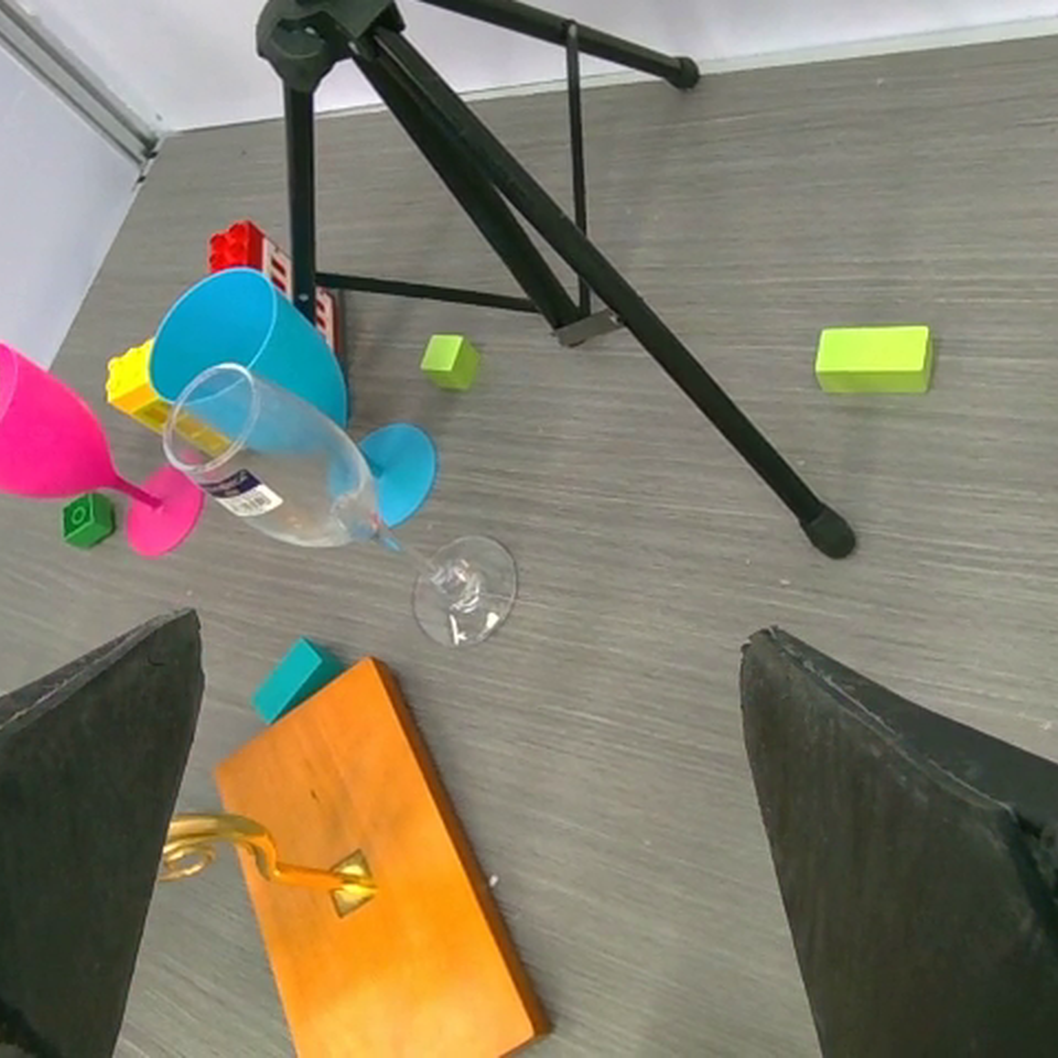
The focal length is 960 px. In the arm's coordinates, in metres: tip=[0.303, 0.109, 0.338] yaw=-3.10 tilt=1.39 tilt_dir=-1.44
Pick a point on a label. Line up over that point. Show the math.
Label: at (245, 497)
Where the gripper would land: (826, 892)
Gap right in the image ≈ -0.170 m
Gap up in the image ≈ 0.138 m
Image right, in the arm's axes = (cos(yaw), sin(yaw)) = (cos(-3.10), sin(-3.10)) = (-0.999, -0.042)
Image up, in the arm's axes = (-sin(yaw), cos(yaw)) = (0.042, -0.999)
Move = gap right × image right + gap up × image up = -0.170 × (-0.999, -0.042) + 0.138 × (0.042, -0.999) = (0.176, -0.131) m
Goal = tip + move = (0.303, 0.109) + (0.176, -0.131) = (0.479, -0.022) m
Length of the move = √(0.176² + (-0.131)²) = 0.219 m
Already lined up (within 0.02 m)? 0.219 ≥ 0.02, so no
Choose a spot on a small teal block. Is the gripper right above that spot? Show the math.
Small teal block: at (309, 666)
Where the gripper would land: (826, 892)
Gap right in the image ≈ -0.263 m
Gap up in the image ≈ 0.136 m
Image right, in the arm's axes = (cos(yaw), sin(yaw)) = (cos(-3.10), sin(-3.10)) = (-0.999, -0.042)
Image up, in the arm's axes = (-sin(yaw), cos(yaw)) = (0.042, -0.999)
Move = gap right × image right + gap up × image up = -0.263 × (-0.999, -0.042) + 0.136 × (0.042, -0.999) = (0.268, -0.125) m
Goal = tip + move = (0.303, 0.109) + (0.268, -0.125) = (0.571, -0.016) m
Length of the move = √(0.268² + (-0.125)²) = 0.296 m
Lined up (within 0.02 m)? 0.296 ≥ 0.02, so no
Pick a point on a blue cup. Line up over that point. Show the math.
Blue cup: at (232, 320)
Where the gripper would land: (826, 892)
Gap right in the image ≈ -0.239 m
Gap up in the image ≈ 0.291 m
Image right, in the arm's axes = (cos(yaw), sin(yaw)) = (cos(-3.10), sin(-3.10)) = (-0.999, -0.042)
Image up, in the arm's axes = (-sin(yaw), cos(yaw)) = (0.042, -0.999)
Move = gap right × image right + gap up × image up = -0.239 × (-0.999, -0.042) + 0.291 × (0.042, -0.999) = (0.251, -0.281) m
Goal = tip + move = (0.303, 0.109) + (0.251, -0.281) = (0.554, -0.172) m
Length of the move = √(0.251² + (-0.281)²) = 0.377 m
Already lined up (within 0.02 m)? 0.377 ≥ 0.02, so no
